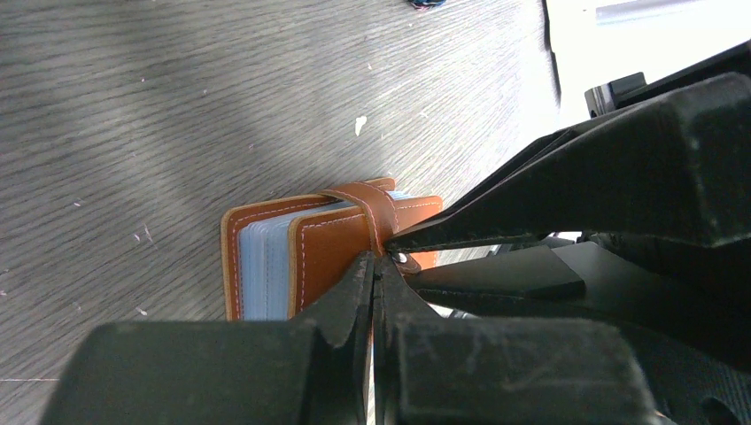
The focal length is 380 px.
The z-distance from the camera to the brown card holder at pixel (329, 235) is 12.7 centimeters.
